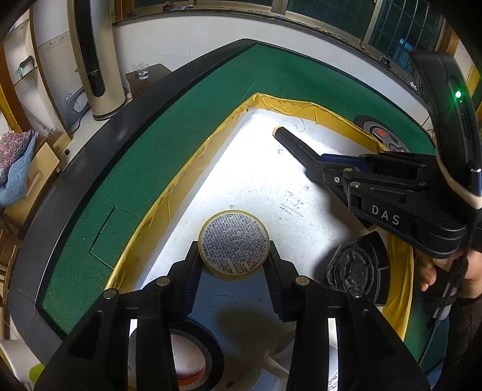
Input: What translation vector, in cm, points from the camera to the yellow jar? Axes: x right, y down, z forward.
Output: [0.1, 2.4, 9.8]
